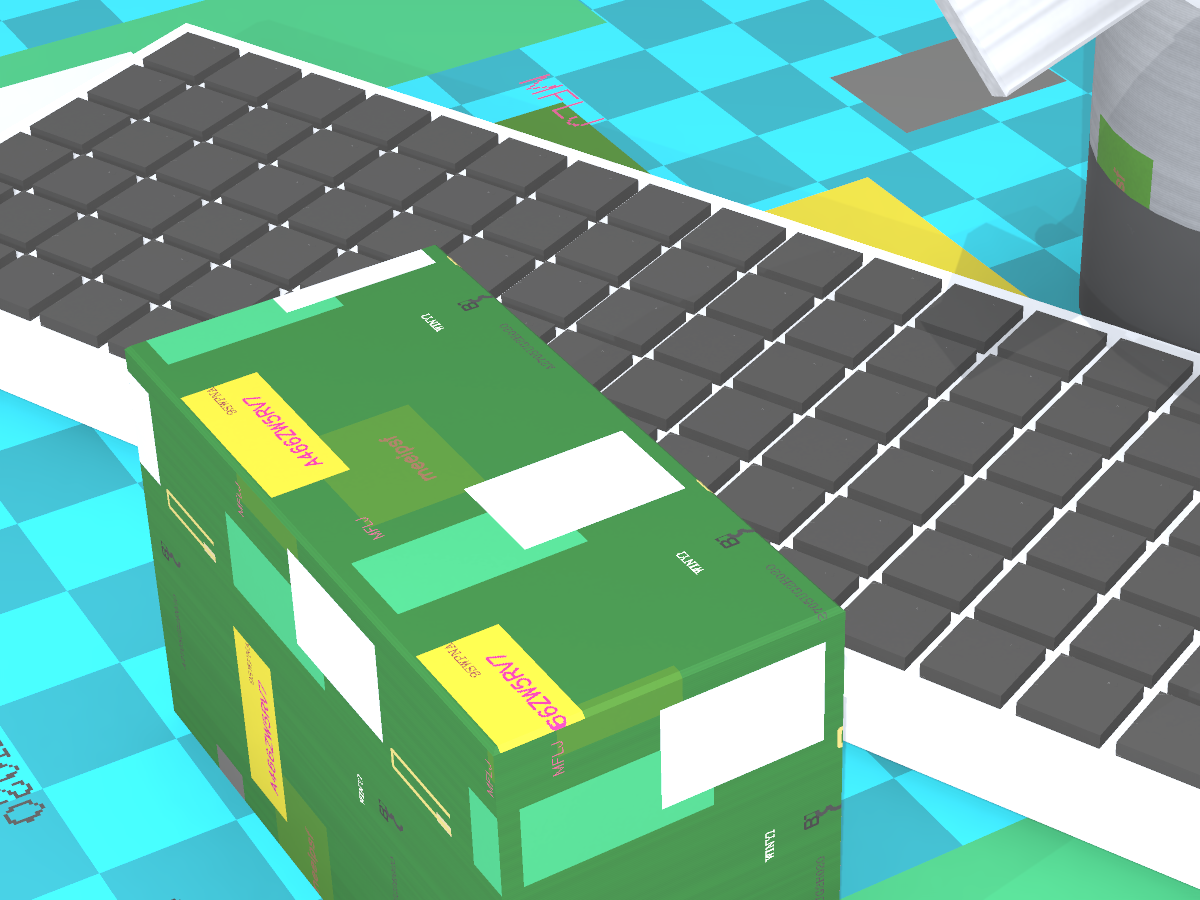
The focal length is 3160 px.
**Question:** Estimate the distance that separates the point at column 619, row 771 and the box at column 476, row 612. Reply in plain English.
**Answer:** Somewhere around 3.2 centimetres.

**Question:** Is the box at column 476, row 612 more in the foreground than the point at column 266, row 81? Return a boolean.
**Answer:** true

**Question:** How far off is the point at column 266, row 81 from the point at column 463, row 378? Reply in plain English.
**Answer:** About 23.5 centimetres, straight-line.

